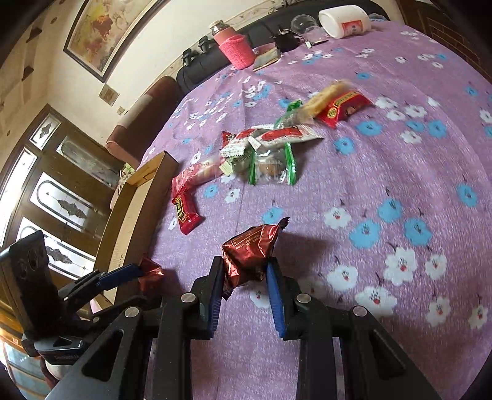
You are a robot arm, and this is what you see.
For the purple floral-print cloth at 388,207 to come early in a sideways sweep across the picture, which side should the sweep start on, right or left?
Options: left | right
Answer: right
For a grab at the centre of this view, which way should the robot correct to get the purple floral-print cloth at 388,207, right or left?
Options: right | left
Answer: right
